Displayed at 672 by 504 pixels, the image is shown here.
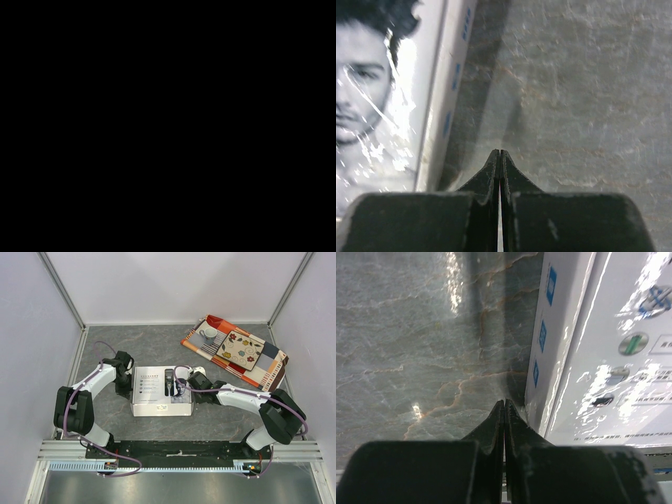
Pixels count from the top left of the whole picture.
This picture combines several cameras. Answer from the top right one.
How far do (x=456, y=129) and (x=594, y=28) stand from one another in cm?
12.7

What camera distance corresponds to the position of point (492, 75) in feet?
0.500

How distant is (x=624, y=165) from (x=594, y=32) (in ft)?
0.377

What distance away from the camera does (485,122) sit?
163mm

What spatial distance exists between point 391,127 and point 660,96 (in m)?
0.192

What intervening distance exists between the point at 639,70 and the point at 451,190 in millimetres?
182

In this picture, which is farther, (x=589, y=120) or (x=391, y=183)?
(x=589, y=120)

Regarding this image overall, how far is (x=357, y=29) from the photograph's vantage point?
8.4cm

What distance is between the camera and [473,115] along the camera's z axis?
161mm

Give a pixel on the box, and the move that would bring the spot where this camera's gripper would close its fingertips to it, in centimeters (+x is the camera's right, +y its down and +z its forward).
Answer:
(435, 115), offset (-3.0, -2.6, -5.2)

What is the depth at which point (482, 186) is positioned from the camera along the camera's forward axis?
0.277 ft

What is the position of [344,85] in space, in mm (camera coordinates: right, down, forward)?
(-71, -18, 91)

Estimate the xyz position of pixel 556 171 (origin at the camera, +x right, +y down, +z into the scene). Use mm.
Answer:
(46, 40, 179)

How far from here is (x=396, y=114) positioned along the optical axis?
3.78 inches

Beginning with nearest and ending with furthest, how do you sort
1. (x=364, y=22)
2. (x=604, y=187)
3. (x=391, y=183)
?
1. (x=364, y=22)
2. (x=391, y=183)
3. (x=604, y=187)

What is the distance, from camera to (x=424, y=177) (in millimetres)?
108

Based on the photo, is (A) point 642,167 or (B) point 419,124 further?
(A) point 642,167

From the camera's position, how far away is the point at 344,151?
101 millimetres
